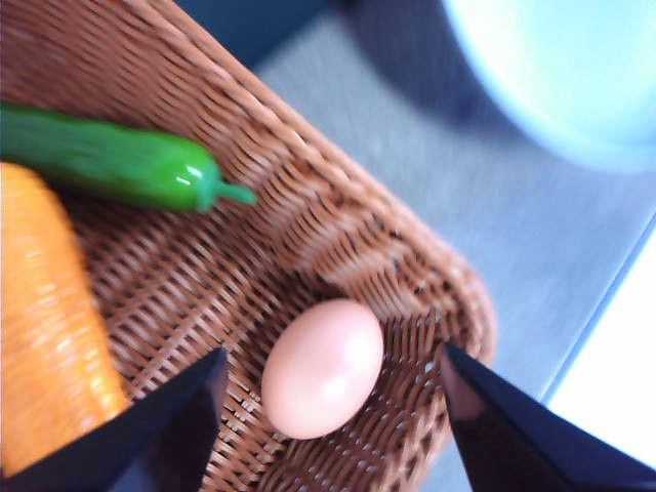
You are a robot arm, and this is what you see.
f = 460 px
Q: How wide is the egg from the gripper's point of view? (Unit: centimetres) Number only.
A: 4.2
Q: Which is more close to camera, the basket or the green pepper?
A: green pepper
